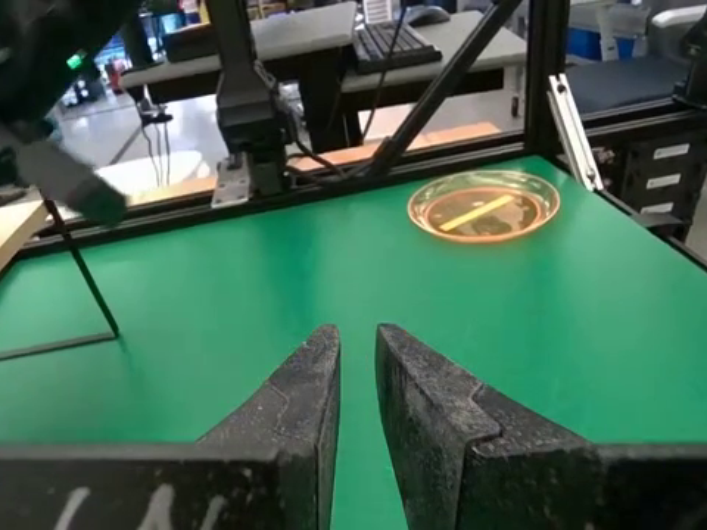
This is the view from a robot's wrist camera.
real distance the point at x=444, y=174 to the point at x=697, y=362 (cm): 36.9
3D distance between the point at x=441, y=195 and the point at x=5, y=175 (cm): 44.4
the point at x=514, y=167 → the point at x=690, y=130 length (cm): 24.2
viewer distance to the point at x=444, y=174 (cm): 63.3
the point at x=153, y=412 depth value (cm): 35.5
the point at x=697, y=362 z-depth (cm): 33.3
